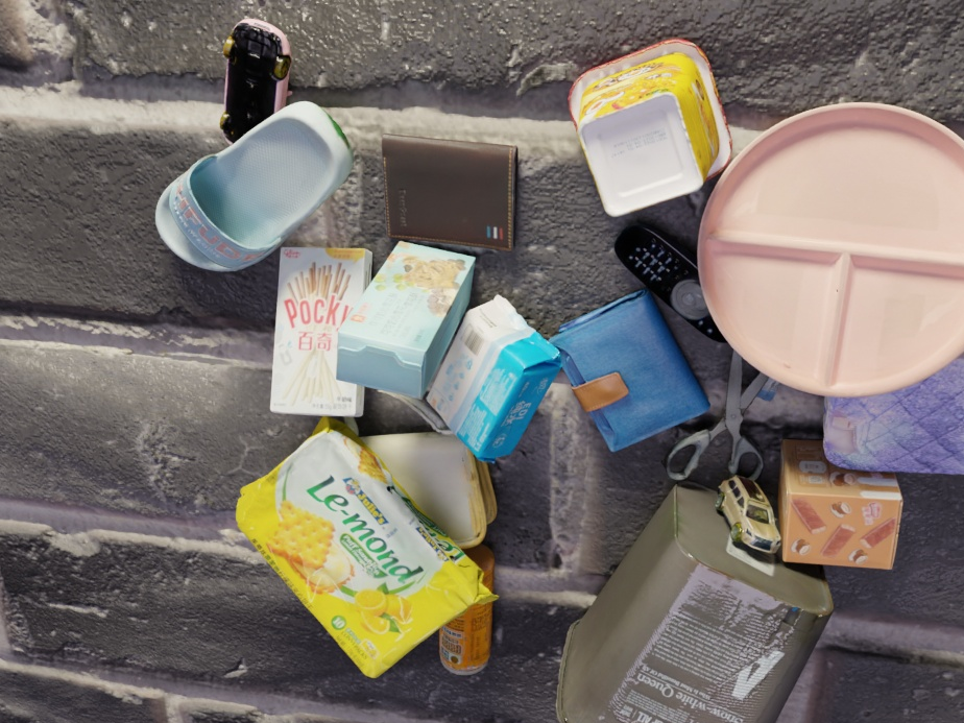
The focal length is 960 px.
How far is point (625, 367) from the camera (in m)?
0.864
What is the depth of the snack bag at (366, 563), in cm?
93.9
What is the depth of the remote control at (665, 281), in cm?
83.3
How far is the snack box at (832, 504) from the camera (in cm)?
86.7
